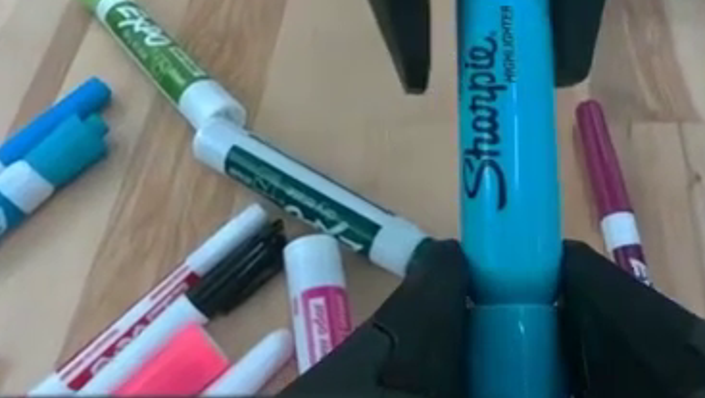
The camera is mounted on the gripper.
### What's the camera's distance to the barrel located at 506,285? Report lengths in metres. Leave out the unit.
0.092

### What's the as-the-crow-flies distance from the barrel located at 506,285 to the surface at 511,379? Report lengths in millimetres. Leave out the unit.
13

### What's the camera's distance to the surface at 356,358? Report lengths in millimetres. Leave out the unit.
68

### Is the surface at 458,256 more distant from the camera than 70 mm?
yes

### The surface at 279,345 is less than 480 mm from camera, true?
yes

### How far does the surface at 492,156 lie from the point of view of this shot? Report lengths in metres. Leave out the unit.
0.097

